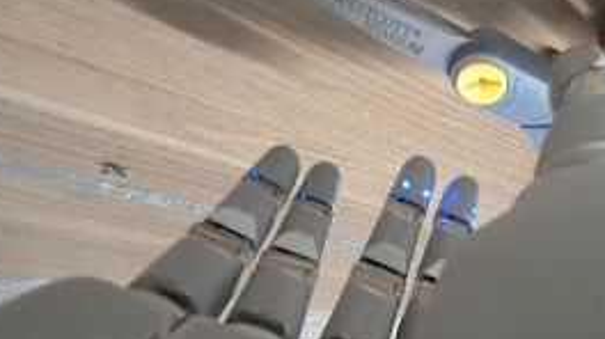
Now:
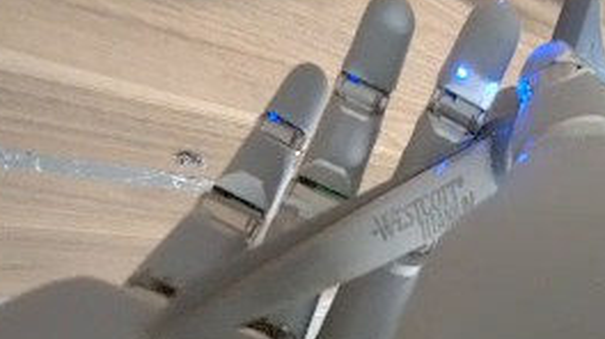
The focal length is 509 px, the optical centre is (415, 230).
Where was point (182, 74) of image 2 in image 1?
[96, 98]
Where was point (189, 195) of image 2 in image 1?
[123, 202]
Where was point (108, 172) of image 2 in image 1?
[36, 172]
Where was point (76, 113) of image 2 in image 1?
out of view
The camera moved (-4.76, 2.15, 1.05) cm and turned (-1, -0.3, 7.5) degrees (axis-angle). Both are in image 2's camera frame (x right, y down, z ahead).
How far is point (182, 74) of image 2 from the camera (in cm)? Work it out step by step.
Match in image 1: (96, 98)
Lens distortion: small, but non-square pixels can throw off triangulation
Depth ≈ 21.4 cm
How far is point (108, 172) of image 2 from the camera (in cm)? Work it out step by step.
Match in image 1: (36, 172)
Lens distortion: small
Corrected for the turn = (36, 172) rotated by (1, 0.3, -7.5) degrees = (35, 213)
Shift in x = 35 − 108 = -73 px
Pixels from centre = 35 − 415 = -380 px
Depth = (focal length × move right − pixels from centre × move ahead) ÷ shift = (509 × (-4.76) − (-380) × 1.05) ÷ (-73) = (-2422.84 − (-399)) ÷ (-73) = -2023.84 ÷ (-73) = 27.7 cm
